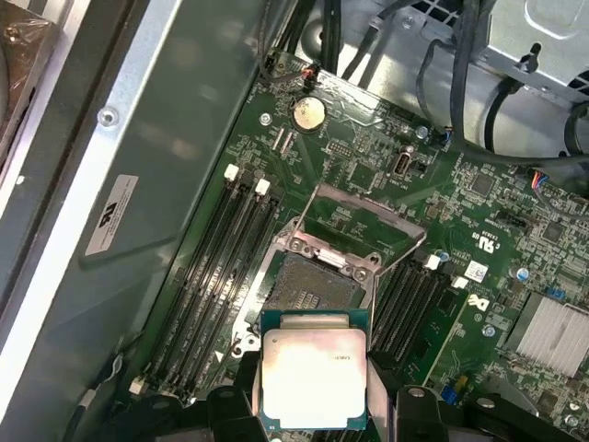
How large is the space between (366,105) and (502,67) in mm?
87

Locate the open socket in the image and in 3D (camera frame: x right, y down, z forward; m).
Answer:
(313, 281), at (0.013, 0.036, 0.239)

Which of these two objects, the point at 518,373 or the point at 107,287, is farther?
the point at 518,373

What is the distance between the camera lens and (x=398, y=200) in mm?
240

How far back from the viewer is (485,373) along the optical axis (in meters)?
0.250

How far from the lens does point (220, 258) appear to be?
0.785 feet

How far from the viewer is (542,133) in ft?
0.826

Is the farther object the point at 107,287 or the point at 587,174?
the point at 587,174

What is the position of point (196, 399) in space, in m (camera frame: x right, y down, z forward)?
(-0.065, 0.117, 0.245)

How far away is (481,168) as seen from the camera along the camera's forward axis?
0.786 feet

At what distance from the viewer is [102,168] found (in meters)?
0.088

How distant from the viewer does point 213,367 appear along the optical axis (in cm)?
24.6

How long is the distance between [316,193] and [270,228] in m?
0.038

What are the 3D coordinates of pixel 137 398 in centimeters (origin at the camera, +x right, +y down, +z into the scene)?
(-10.2, 11.3, 23.8)

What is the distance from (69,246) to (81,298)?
0.057m

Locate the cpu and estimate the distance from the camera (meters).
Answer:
(313, 373), 0.149 meters

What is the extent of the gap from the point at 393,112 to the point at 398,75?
0.033 meters

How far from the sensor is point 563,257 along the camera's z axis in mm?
244
